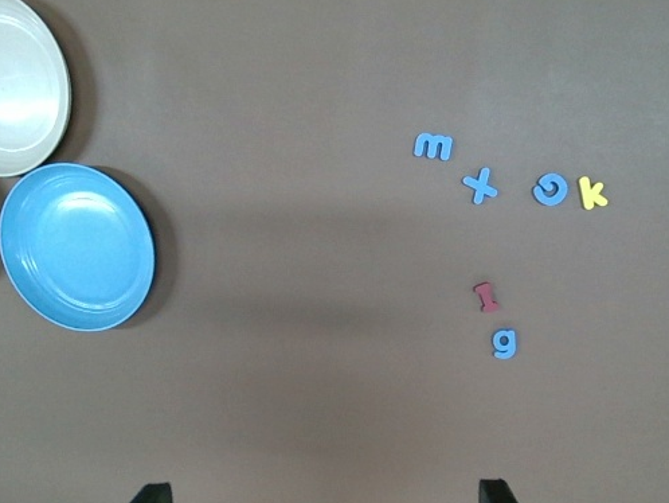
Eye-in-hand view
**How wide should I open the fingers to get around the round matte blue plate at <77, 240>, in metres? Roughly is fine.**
Around 0.20 m.

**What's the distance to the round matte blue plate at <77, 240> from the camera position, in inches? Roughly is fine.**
Around 24 in.

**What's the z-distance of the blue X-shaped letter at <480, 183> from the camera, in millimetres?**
Around 538 mm.

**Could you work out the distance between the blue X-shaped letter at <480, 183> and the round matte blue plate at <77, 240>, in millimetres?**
Around 475 mm.

